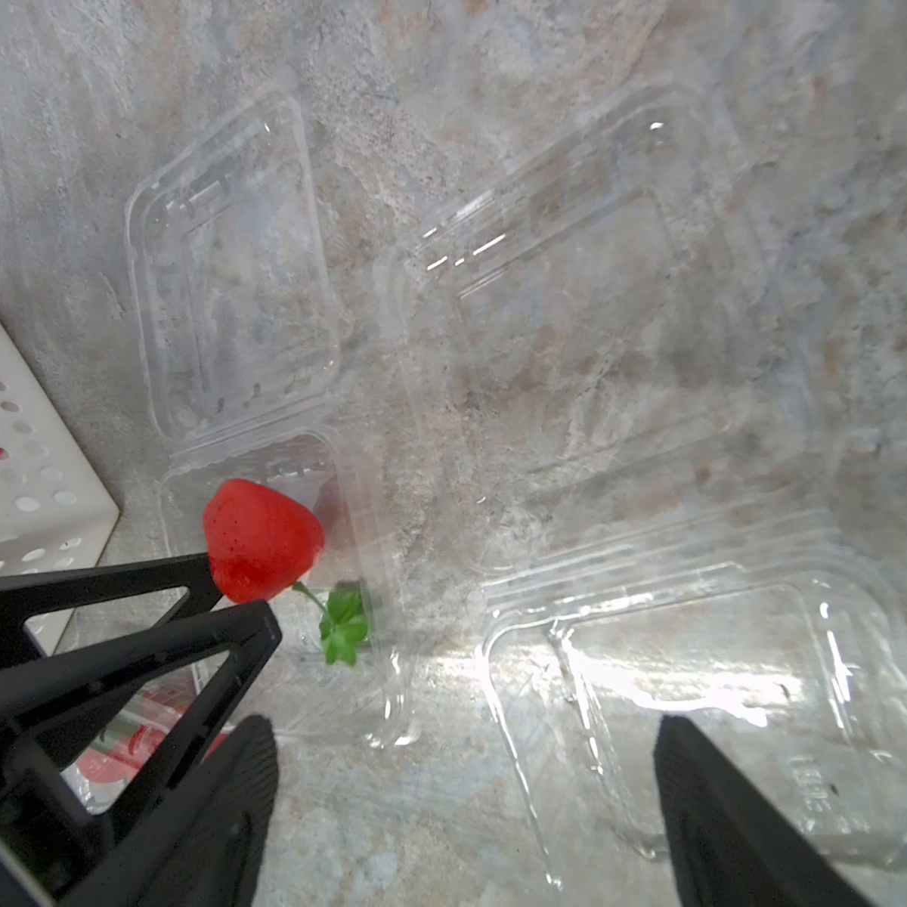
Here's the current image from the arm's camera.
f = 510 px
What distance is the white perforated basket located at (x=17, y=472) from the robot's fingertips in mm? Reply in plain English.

About 269 mm.

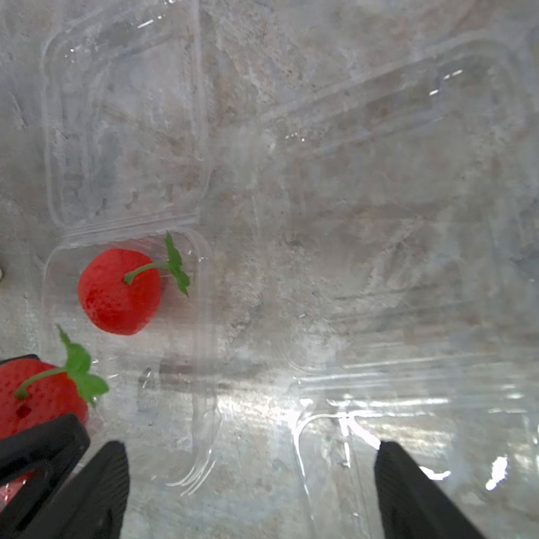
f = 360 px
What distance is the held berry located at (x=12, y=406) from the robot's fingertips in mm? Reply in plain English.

About 90 mm.

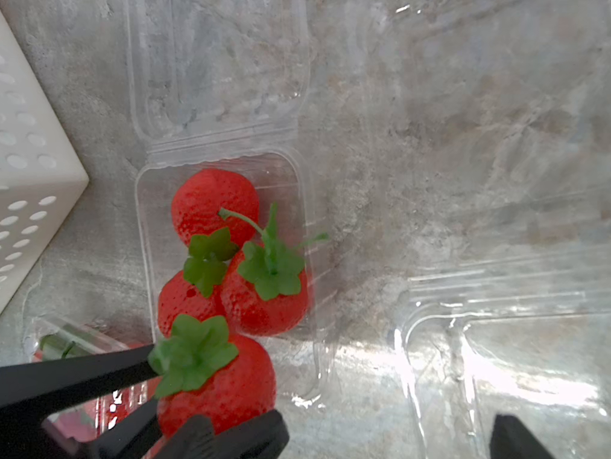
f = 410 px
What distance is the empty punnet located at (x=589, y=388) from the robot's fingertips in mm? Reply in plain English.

About 102 mm.

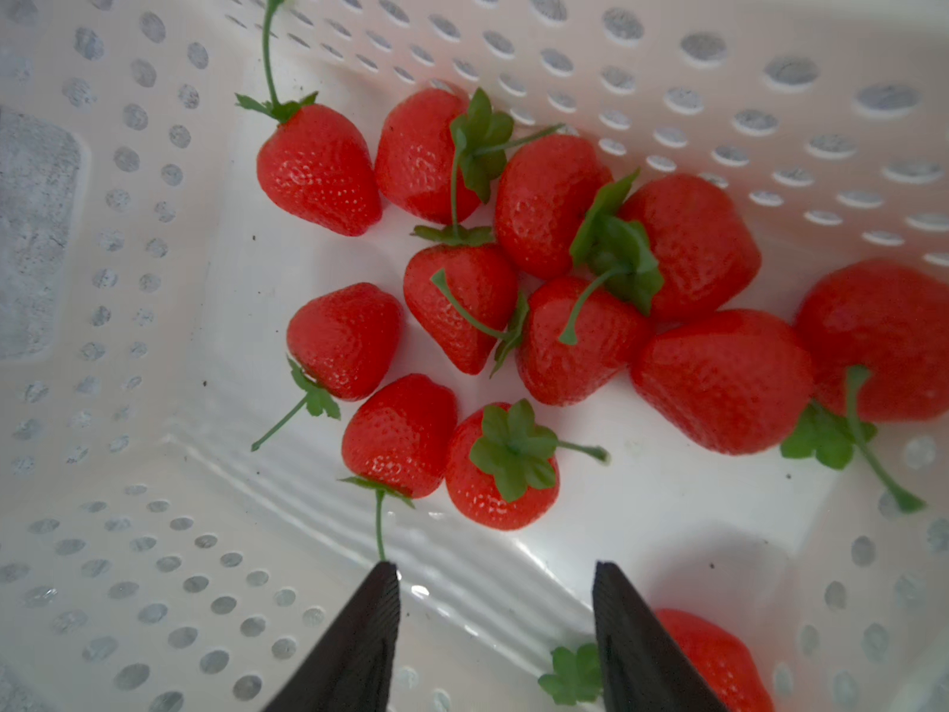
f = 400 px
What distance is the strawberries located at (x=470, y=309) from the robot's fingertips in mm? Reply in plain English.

About 73 mm.

